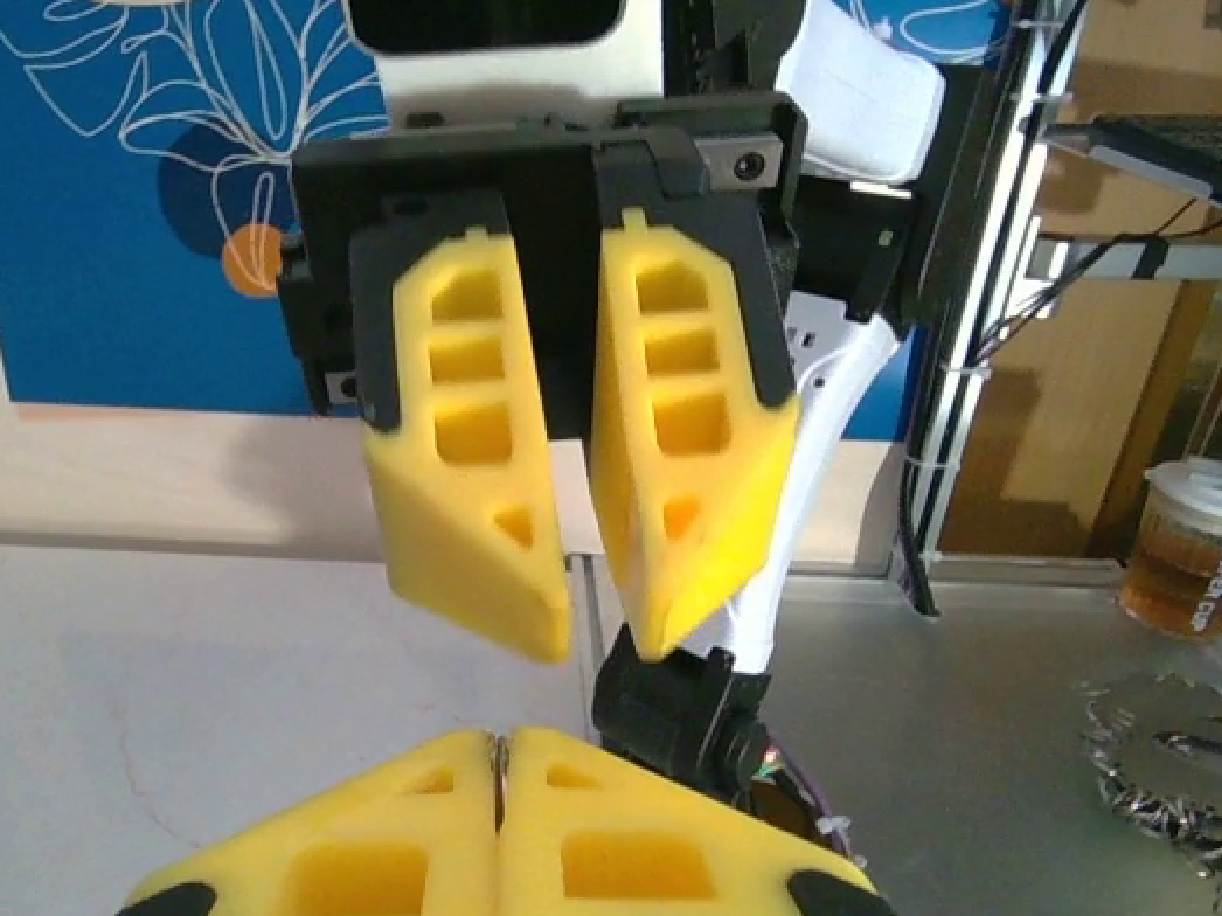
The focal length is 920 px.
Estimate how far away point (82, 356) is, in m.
0.775
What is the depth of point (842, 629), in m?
0.740
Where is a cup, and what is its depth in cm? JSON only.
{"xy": [1188, 545], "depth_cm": 71.8}
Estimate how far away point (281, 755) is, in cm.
60.1
